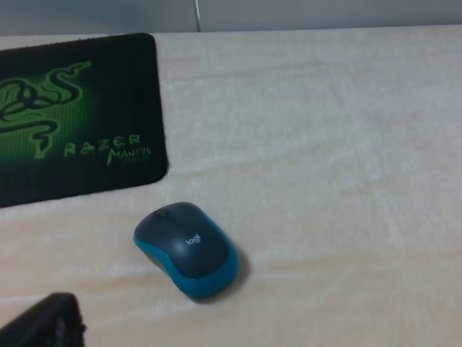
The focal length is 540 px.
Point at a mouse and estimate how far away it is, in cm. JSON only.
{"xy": [178, 235], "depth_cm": 40.3}
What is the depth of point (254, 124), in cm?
54.0
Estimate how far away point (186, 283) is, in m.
0.393
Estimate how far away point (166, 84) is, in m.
0.591
